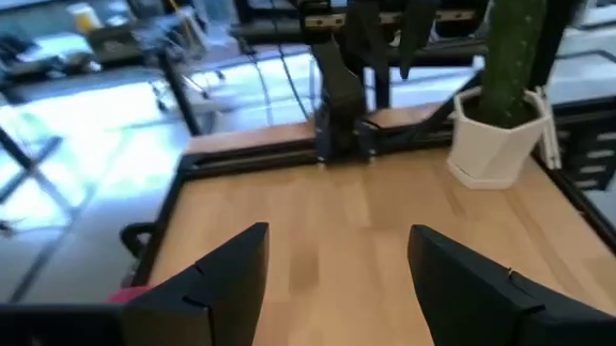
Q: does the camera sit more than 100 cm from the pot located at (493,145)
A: no
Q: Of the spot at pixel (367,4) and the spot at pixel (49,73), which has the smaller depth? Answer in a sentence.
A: Of the two, the spot at pixel (367,4) and the spot at pixel (49,73), the one nearest the camera is the spot at pixel (367,4).
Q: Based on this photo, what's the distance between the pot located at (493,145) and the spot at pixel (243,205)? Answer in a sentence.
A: Measured point to point, the pot located at (493,145) and the spot at pixel (243,205) are 45.7 cm apart.
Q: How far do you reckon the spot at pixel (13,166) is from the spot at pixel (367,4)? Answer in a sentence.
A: As the crow flies, the spot at pixel (13,166) to the spot at pixel (367,4) is 333.8 cm.
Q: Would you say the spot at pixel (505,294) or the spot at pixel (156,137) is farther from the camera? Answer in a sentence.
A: Comparing the spot at pixel (505,294) with the spot at pixel (156,137), the object at greater depth is the spot at pixel (156,137).
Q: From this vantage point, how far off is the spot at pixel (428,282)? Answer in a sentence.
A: Measured from the camera, the spot at pixel (428,282) is 8.9 cm away.
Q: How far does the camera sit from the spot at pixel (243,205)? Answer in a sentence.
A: The camera is separated from the spot at pixel (243,205) by 68.1 cm.
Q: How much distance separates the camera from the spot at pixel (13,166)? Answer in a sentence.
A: The spot at pixel (13,166) has a depth from the camera of 268.7 cm.
